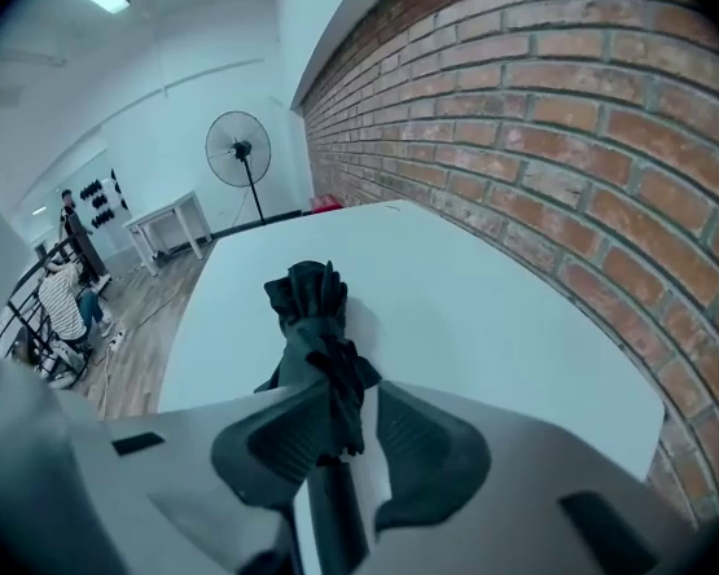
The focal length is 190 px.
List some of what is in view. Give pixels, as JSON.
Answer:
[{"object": "curved brick wall", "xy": [566, 153]}]

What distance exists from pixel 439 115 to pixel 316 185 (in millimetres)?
1911

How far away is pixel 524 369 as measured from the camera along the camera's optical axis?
174 millimetres

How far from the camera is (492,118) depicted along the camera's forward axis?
0.251m

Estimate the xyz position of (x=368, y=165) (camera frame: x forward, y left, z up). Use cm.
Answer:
(76.3, -4.0, 53.0)

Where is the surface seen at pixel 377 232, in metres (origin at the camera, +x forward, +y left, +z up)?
(0.428, -0.041, 0.123)

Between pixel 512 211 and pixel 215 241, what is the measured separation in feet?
9.531

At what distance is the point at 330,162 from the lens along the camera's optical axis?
1.268 meters

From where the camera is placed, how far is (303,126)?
5.940ft

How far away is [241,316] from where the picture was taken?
0.265 m

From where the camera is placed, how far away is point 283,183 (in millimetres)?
2193

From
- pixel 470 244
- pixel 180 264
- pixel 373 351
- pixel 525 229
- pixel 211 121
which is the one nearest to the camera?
pixel 373 351

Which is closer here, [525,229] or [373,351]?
[373,351]

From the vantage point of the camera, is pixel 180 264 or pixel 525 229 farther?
pixel 180 264

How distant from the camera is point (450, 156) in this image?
0.382 metres

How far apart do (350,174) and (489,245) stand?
0.887 meters

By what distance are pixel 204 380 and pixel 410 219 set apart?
1.690 feet

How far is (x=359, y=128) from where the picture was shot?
729 millimetres
